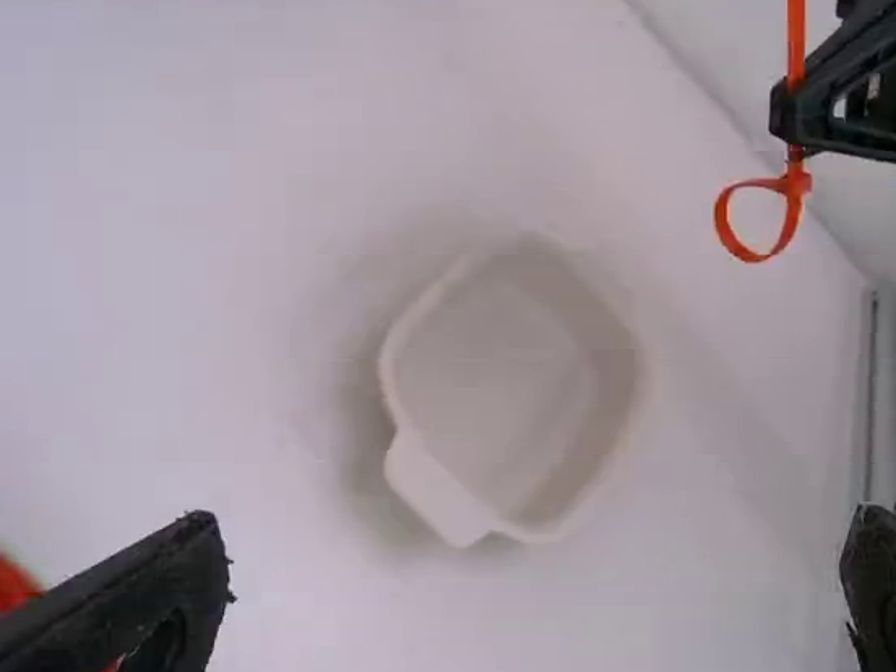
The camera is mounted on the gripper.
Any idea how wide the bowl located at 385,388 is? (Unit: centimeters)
Probably around 14.3 cm.
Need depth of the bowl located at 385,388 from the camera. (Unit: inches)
Close to 11.7 in.
